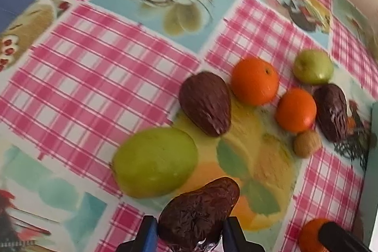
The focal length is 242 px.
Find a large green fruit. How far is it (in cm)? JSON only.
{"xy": [155, 166], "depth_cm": 12.3}
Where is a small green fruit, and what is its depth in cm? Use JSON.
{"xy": [312, 65], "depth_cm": 18.1}
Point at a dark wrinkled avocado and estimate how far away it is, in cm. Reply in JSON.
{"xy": [198, 216], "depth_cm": 11.6}
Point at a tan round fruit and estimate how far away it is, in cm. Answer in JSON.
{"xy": [307, 143], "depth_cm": 17.5}
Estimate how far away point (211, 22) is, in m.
0.198
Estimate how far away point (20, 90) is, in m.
0.141
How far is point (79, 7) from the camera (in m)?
0.166
